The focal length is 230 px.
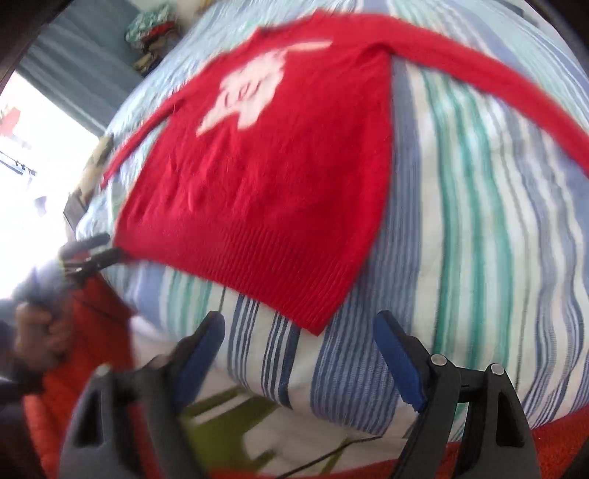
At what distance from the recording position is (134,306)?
0.200 m

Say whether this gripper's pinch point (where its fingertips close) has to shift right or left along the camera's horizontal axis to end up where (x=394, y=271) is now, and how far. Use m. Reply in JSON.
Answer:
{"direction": "right", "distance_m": 0.053}

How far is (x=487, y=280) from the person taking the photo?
0.093m

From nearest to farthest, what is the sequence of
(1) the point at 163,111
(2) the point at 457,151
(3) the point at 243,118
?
(2) the point at 457,151 → (3) the point at 243,118 → (1) the point at 163,111

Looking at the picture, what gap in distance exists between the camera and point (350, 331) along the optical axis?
0.384 ft

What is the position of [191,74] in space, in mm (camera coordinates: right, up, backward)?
(-245, 414, -362)

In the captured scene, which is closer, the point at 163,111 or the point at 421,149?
the point at 421,149

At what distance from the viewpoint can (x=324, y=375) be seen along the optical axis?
4.52 inches

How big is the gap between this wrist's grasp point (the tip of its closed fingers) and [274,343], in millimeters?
24

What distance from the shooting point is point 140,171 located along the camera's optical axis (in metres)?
0.272

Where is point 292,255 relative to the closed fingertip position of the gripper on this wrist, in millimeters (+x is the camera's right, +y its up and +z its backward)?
(-4, 35, -8)

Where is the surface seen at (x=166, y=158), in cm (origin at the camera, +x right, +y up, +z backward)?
(-17.4, 12.7, -24.8)

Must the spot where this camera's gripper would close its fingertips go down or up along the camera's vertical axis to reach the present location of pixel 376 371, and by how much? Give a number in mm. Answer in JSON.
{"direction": "down", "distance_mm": 27}

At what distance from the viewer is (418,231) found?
11.8 cm

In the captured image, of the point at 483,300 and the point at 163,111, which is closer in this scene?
the point at 483,300

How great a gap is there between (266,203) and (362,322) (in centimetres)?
9.9

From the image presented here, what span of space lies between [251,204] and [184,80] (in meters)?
0.480

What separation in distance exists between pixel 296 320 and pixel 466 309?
0.321ft

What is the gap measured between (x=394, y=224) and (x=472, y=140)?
0.100 meters

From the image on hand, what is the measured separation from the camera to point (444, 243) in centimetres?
11.0

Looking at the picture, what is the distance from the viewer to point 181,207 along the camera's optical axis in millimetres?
193

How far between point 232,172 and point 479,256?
190mm

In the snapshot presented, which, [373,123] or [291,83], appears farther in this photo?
[291,83]

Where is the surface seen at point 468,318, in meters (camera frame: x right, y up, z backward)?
(0.092, -0.035, -0.093)

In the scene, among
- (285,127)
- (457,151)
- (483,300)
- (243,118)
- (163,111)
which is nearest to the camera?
(483,300)

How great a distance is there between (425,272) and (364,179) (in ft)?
0.221

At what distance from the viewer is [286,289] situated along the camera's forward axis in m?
0.134
